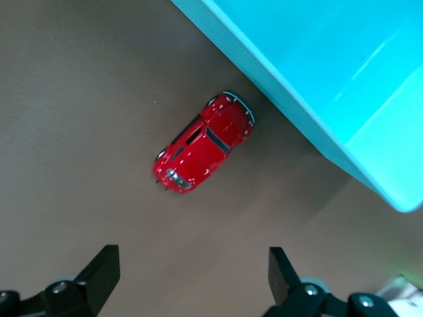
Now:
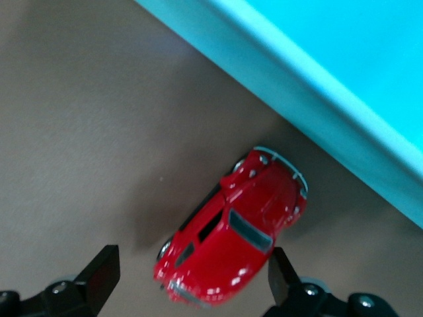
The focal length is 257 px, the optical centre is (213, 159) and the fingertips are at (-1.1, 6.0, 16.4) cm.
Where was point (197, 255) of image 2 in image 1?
[185, 153]
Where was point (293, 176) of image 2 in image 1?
[246, 112]
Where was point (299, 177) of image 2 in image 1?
[249, 113]
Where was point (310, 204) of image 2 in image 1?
[256, 133]
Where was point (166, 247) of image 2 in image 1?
[162, 153]
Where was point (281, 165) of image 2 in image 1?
[239, 104]
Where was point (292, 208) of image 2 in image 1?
[243, 130]
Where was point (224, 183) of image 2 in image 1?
[202, 113]
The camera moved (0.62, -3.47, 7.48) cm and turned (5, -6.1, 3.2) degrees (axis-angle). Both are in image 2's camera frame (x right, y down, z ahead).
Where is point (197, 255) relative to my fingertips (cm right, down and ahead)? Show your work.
Match in image 1: (185, 153)
Lens distortion: small
With the camera's turn undone = (185, 153) rotated by (-5, 6.1, -3.2) degrees = (213, 176)
Disparity in y = 176 − 255 = -79 px
Pixels from centre = 176 − 159 = 17 px
Depth = (focal length × move down − pixels from centre × move ahead) / disparity = (257 × (-3.47) − 17 × 7.48) / (-79) = (-891.79 − 127.16) / (-79) = -1018.95 / (-79) = 12.9 cm
Right of the camera = (x − centre x) × depth / focal length = (197 − 213) × 12.9 / 257 = -0.8 cm
Down from the camera = (y − centre y) × depth / focal length = (255 − 159) × 12.9 / 257 = 4.8 cm
Offset = (right, down, depth) − fingertips = (-0.8, 4.8, 12.9) − (-1.1, 6.0, 16.4) = (0.3, -1.2, -3.5) cm
Would the fingertips close on that exact spot? maybe
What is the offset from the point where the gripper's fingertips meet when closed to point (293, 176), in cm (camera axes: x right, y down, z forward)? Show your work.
Match in image 1: (246, 112)
Lens distortion: small
With the camera's turn undone = (246, 112) rotated by (-5, 6.1, -3.2) degrees = (272, 132)
Disparity in y = 132 − 176 = -44 px
Pixels from centre = 132 − 159 = -27 px
Depth = (focal length × move down − pixels from centre × move ahead) / disparity = (257 × (-3.47) − (-27) × 7.48) / (-44) = (-891.79 − (-201.96)) / (-44) = -689.83 / (-44) = 15.7 cm
Right of the camera = (x − centre x) × depth / focal length = (293 − 213) × 15.7 / 257 = 4.9 cm
Down from the camera = (y − centre y) × depth / focal length = (176 − 159) × 15.7 / 257 = 1.0 cm
Offset = (right, down, depth) − fingertips = (4.9, 1.0, 15.7) − (-1.1, 6.0, 16.4) = (6.0, -5.0, -0.7) cm
Would the fingertips close on that exact spot? no
